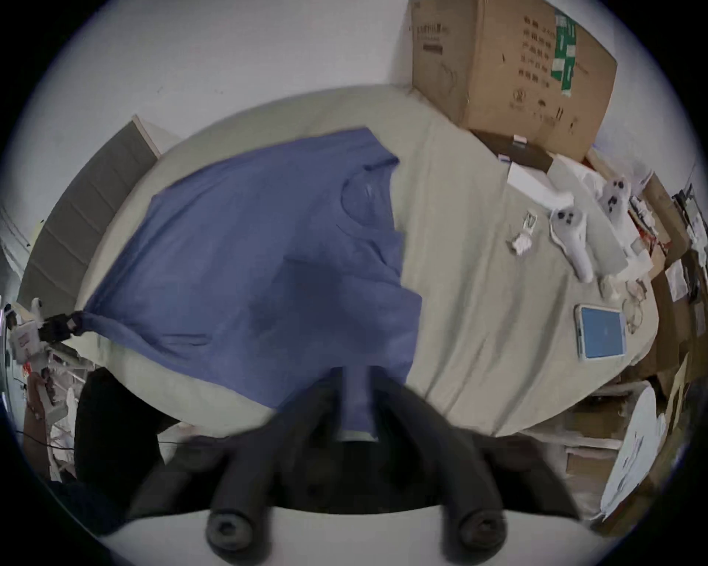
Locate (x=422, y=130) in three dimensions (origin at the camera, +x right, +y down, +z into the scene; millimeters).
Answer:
(156, -346, 374)

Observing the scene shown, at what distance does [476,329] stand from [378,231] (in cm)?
15.2

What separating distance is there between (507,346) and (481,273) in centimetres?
8.5

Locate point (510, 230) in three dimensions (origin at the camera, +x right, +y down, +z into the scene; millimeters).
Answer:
(218, -73, 232)

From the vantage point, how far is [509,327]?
0.178 meters

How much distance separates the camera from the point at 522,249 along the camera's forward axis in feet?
0.706

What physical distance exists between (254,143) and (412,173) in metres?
0.423

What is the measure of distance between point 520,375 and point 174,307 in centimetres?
40.5

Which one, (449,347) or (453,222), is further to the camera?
(453,222)

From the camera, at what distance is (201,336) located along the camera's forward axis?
0.188m

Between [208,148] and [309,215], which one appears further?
[208,148]

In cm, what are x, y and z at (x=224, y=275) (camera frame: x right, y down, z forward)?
(-15.5, -0.9, 22.0)

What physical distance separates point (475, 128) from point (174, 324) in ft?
2.377

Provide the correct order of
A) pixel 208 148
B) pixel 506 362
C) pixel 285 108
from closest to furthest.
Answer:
pixel 506 362 → pixel 208 148 → pixel 285 108

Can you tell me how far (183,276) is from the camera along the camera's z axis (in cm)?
22.0

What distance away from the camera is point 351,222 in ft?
0.808

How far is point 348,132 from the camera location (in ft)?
1.190

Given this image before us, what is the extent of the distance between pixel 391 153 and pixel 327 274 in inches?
10.38

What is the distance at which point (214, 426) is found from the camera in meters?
0.155

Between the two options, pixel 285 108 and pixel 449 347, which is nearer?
pixel 449 347

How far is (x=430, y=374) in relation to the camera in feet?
0.557

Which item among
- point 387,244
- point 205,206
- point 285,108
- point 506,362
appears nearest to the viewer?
point 506,362

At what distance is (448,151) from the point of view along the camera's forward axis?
12.83 inches
